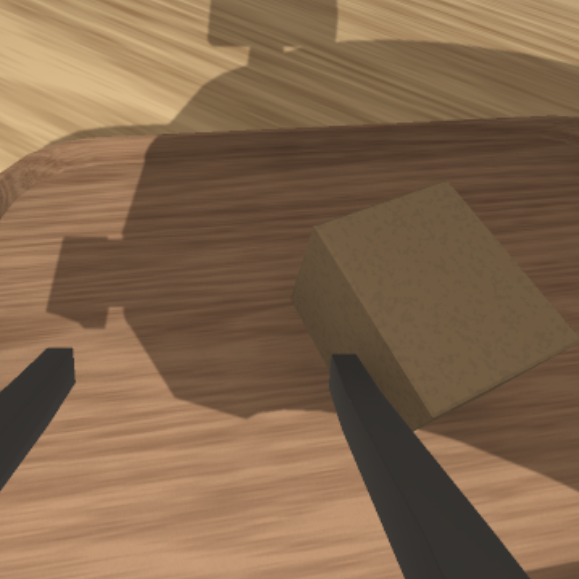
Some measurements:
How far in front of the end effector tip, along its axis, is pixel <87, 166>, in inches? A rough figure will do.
About 4 in
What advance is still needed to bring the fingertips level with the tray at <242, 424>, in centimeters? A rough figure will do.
About 1 cm
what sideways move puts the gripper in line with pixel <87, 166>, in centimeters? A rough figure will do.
Left by 6 cm
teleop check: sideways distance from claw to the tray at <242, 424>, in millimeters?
Right by 12 mm
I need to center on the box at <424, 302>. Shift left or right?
Right
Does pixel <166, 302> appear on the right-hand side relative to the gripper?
Nope
